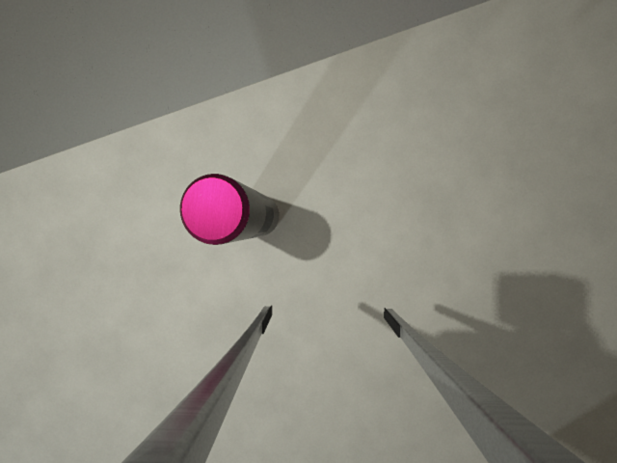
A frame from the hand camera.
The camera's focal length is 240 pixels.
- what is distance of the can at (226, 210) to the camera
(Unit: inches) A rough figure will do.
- 7 in
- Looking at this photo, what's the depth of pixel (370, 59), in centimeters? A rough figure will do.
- 30 cm
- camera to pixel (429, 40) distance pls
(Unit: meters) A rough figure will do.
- 0.29 m
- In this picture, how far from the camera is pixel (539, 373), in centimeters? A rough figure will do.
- 30 cm
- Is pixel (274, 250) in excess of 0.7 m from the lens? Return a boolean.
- false
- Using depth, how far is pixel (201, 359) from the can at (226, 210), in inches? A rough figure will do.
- 10 in
